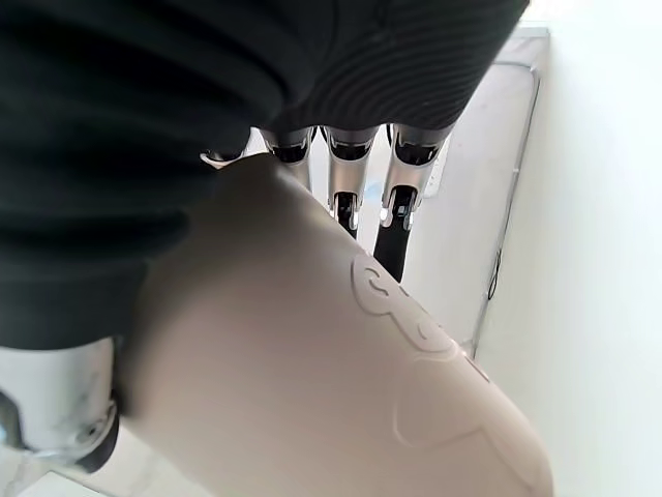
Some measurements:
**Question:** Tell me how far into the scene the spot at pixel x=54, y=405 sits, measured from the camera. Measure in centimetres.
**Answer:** 6.6 cm

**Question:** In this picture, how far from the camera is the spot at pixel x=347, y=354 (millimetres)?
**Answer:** 81 mm

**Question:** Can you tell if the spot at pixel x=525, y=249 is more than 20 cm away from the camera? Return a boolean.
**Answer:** true

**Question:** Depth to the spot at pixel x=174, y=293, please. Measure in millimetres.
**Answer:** 79 mm

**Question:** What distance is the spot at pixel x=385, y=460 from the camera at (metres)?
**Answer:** 0.079 m

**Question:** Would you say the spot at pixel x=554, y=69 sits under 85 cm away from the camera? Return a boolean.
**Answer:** true

